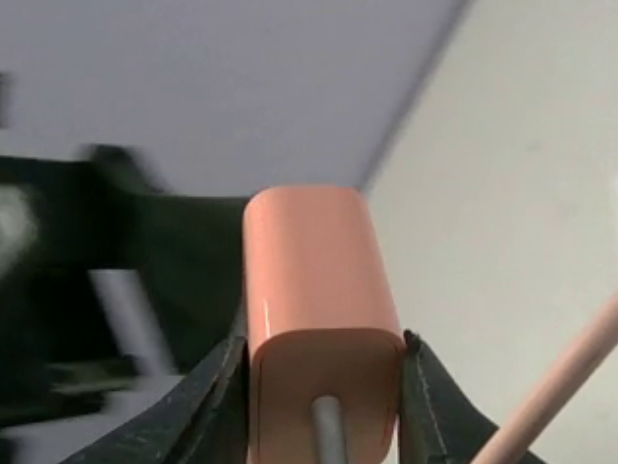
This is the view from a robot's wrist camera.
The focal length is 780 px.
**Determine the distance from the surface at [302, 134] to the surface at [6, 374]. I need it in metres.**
0.598 m.

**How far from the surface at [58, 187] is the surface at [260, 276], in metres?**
0.172 m.

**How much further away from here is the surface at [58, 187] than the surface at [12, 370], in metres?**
0.066 m.

